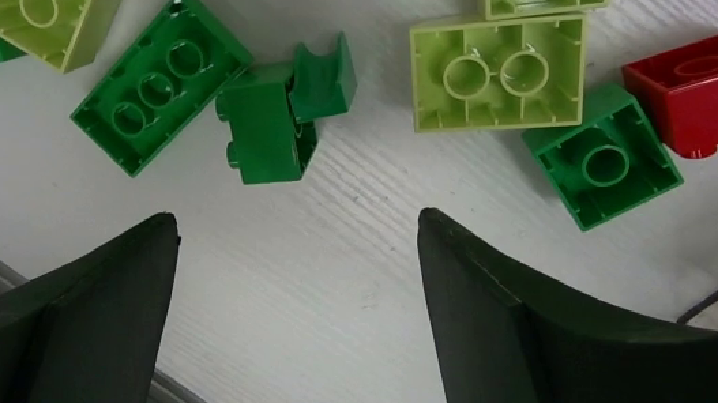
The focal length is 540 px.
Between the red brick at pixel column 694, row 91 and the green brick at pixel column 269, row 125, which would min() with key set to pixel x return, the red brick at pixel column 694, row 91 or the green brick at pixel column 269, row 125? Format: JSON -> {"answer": "the green brick"}
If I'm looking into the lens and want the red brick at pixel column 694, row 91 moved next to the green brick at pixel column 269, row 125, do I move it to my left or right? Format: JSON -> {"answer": "right"}
